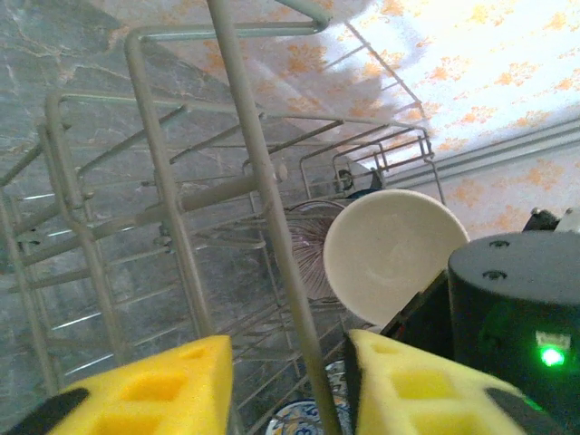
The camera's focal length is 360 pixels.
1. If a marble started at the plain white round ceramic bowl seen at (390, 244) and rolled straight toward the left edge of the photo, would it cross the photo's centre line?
yes
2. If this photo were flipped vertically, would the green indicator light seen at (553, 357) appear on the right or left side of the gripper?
right
